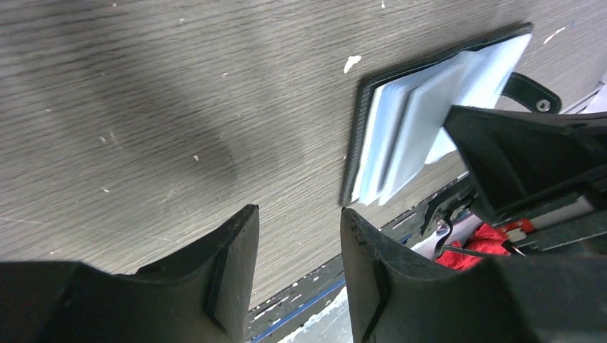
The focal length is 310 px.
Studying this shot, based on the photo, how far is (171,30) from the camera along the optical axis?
0.306 ft

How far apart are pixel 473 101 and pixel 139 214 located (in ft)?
0.752

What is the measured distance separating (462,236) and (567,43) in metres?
0.357

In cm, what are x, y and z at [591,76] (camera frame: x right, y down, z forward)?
(39.5, -13.3, 42.0)

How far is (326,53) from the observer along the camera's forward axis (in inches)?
5.24

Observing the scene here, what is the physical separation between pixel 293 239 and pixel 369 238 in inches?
5.05

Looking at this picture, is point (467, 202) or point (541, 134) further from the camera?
point (467, 202)

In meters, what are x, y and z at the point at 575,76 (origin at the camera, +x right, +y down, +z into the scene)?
(0.330, -0.119, 0.371)

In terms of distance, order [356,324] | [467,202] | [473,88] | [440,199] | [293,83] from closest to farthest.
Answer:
1. [356,324]
2. [293,83]
3. [473,88]
4. [440,199]
5. [467,202]

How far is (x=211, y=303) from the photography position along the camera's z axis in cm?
7.1

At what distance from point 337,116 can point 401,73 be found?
4.3cm

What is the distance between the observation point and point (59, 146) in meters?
0.096

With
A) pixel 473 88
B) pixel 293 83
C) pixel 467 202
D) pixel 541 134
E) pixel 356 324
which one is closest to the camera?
pixel 356 324

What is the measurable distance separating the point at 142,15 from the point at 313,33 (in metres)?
0.063

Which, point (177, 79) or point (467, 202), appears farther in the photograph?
point (467, 202)

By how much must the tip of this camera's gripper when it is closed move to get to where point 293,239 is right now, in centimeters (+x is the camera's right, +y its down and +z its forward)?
(-0.4, 2.9, 7.1)

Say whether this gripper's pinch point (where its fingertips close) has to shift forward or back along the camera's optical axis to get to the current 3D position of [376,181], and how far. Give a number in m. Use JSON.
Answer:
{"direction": "forward", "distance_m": 0.077}

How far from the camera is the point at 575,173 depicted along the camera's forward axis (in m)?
0.164

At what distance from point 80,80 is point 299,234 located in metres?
0.162

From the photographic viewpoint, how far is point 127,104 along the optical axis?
99 mm

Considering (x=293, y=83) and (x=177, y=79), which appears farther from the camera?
(x=293, y=83)

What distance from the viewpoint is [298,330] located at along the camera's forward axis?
35.1cm

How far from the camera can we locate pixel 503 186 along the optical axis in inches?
7.67

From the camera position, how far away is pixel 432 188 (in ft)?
1.072

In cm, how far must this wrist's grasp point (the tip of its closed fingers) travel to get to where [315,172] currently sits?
4.0

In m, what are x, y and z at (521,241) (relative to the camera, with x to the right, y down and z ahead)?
(0.126, 0.039, 0.176)

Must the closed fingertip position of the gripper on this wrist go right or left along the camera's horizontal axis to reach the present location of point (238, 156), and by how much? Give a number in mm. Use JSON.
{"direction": "left", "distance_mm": 27}
